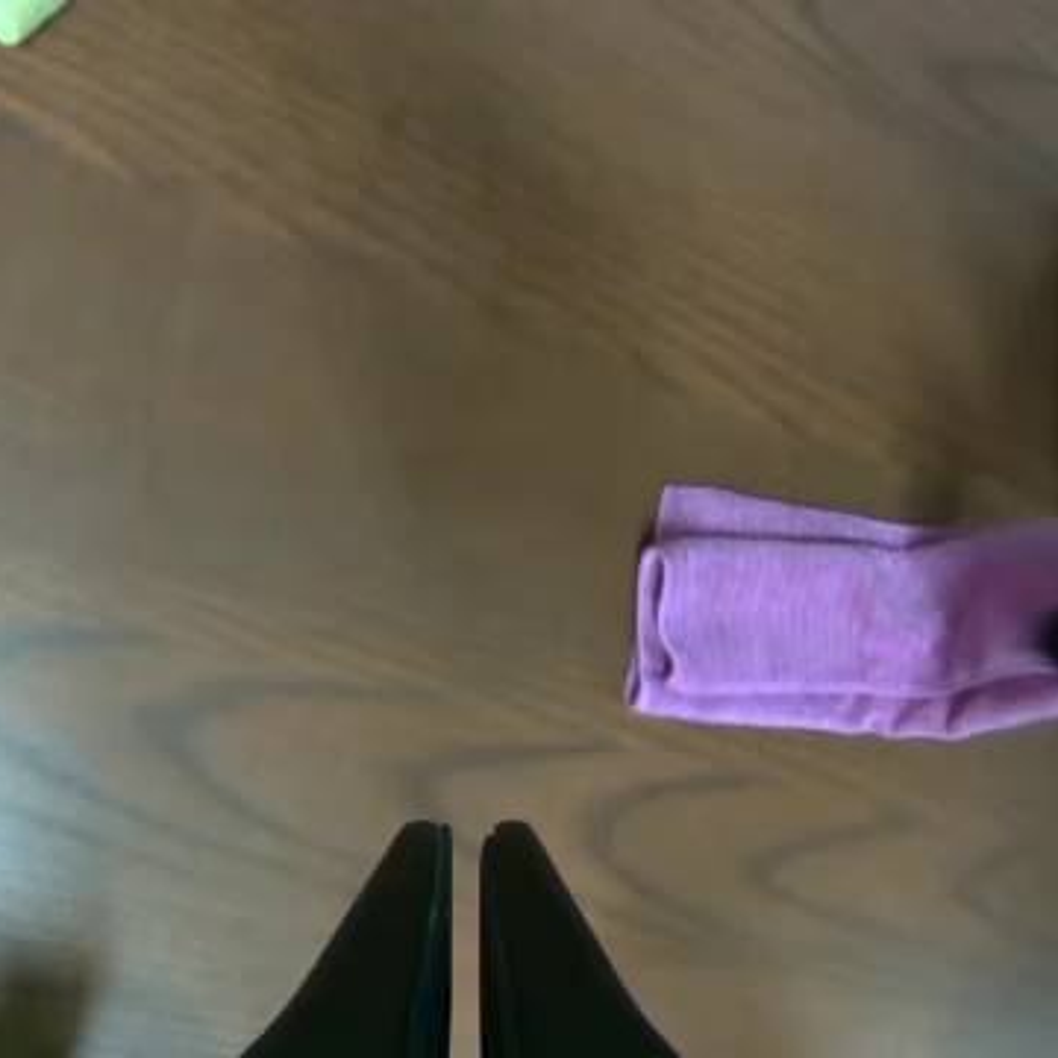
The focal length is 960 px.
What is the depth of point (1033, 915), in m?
0.559
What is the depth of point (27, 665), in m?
0.382
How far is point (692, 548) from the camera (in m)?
0.486
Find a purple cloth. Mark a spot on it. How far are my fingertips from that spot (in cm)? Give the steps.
Where the fingertips would meet: pixel (450, 868), depth ≈ 9.5 cm
Purple cloth: pixel (827, 621), depth ≈ 50.5 cm
Ahead = object depth − fingertip depth = 50.5 − 9.5 = 41.0 cm
Right of the fingertips ≈ 19.5 cm
Down from the fingertips ≈ 1.5 cm
Total distance = √(ahead² + right² + down²) = √(41.0² + 19.5² + 1.5²) = 45.4 cm
